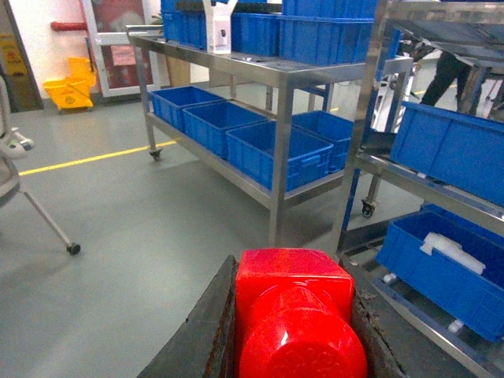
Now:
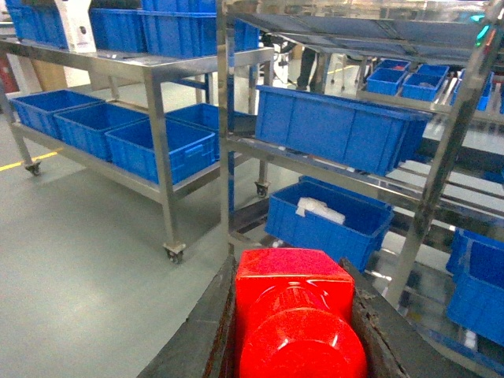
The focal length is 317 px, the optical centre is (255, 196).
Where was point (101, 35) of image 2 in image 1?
[237, 38]
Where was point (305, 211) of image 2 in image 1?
[433, 249]
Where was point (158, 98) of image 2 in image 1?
[290, 103]
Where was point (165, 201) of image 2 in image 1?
[274, 208]
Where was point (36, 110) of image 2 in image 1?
[168, 104]
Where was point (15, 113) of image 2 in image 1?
[150, 103]
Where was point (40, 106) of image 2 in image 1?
[172, 100]
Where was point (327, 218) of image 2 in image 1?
[462, 264]
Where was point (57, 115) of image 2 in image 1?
[185, 110]
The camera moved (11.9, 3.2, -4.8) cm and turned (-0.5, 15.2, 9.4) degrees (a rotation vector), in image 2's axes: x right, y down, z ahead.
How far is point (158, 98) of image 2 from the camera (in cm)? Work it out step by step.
Same point in image 1: (290, 103)
Lens distortion: small
Without the rotation = (290, 103) rotated by (0.5, -15.2, -9.4) degrees = (189, 101)
Shift in x = 189 - 158 = 31 px
Pixels from centre = 189 - 255 = -66 px
Depth = (focal length * move right - pixels from centre * move ahead) / shift = (317 * 11.9 - (-66) * (-4.8)) / 31 = (3772.3 - 316.8) / 31 = 3455.5 / 31 = 111.5 cm
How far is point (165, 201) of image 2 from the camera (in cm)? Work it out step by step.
Same point in image 1: (274, 208)
Lens distortion: small
Without the rotation = (274, 208) rotated by (0.5, -15.2, -9.4) degrees = (191, 209)
Shift in x = 191 - 165 = 26 px
Pixels from centre = 191 - 255 = -64 px
Depth = (focal length * move right - pixels from centre * move ahead) / shift = (317 * 11.9 - (-64) * (-4.8)) / 26 = (3772.3 - 307.2) / 26 = 3465.1 / 26 = 133.3 cm
